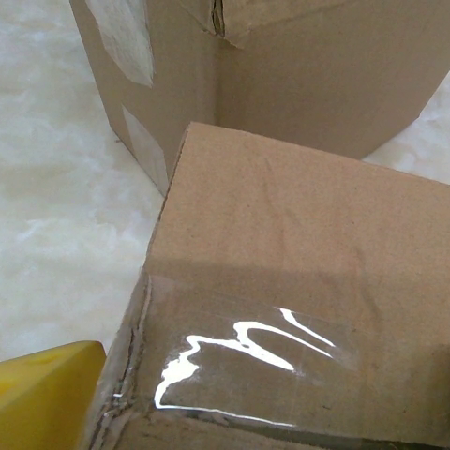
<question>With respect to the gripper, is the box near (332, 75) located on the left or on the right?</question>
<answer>right</answer>
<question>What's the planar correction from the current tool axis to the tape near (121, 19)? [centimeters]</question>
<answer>6.4 cm left, 8.3 cm up</answer>
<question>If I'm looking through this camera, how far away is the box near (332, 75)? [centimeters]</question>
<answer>15.7 cm</answer>
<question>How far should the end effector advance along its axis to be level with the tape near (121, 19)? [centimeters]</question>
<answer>9.6 cm</answer>
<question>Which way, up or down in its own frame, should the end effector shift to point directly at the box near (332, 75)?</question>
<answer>up</answer>
